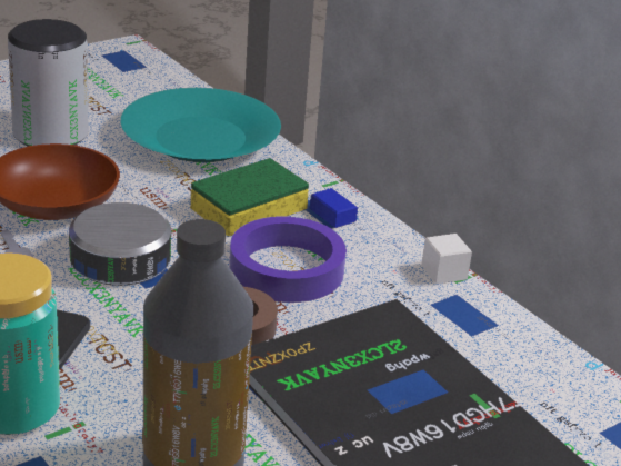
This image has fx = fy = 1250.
Work out how far the spot at (2, 376) is from the camera's viewpoint. Measure in mm. Tell me briefly.
The spot at (2, 376) sits 839 mm from the camera.
Can you tell if the spot at (161, 409) is closer to the camera than the plate seen at (200, 124)? Return a boolean.
true
Between the bottle seen at (196, 367) and the plate seen at (200, 124), how far is it in mm? Use a full sentence.
The estimated distance from the bottle seen at (196, 367) to the plate seen at (200, 124) is 550 mm.
does the cube seen at (446, 258) sit closer to the lens than the bottle seen at (196, 367) does
Return a boolean.
false
i need the depth for the spot at (481, 69)
Measure in mm. Use a full sentence.
The spot at (481, 69) has a depth from the camera of 1451 mm.
Distance to the spot at (527, 100) exceeds distance to the spot at (179, 452) by how much in mm? Use a full sentence.
The front-to-back separation from the spot at (179, 452) back to the spot at (527, 100) is 587 mm.
Estimate the camera's range to the spot at (161, 259). Measure in mm. Use a full sentence.
The z-distance from the camera to the spot at (161, 259) is 1045 mm.
